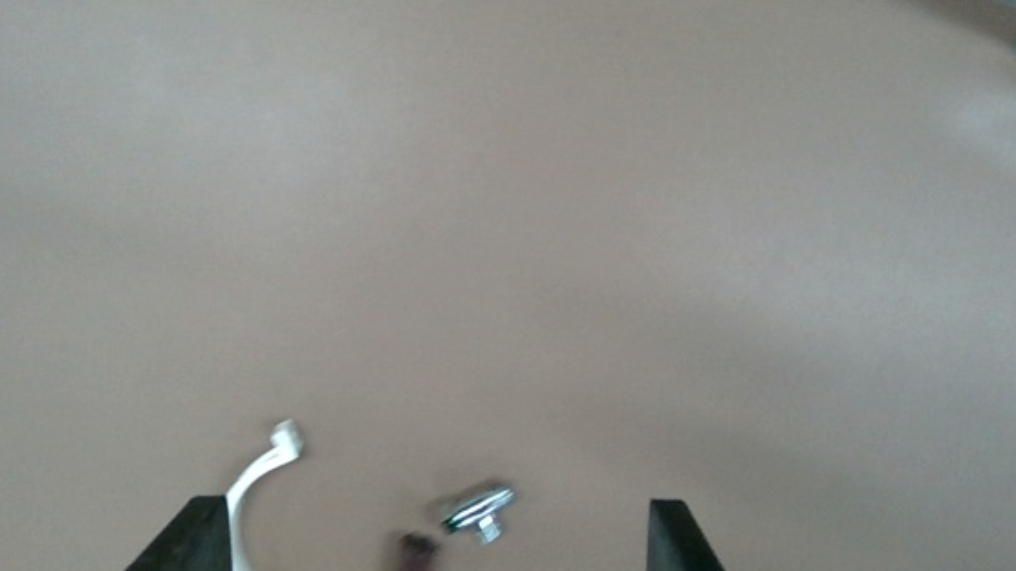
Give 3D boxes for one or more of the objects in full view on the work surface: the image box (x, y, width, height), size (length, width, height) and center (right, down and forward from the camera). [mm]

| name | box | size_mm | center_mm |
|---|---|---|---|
| silver metal fitting | [441, 481, 75, 63] | [48, 47, 21] | [-24, 175, 570] |

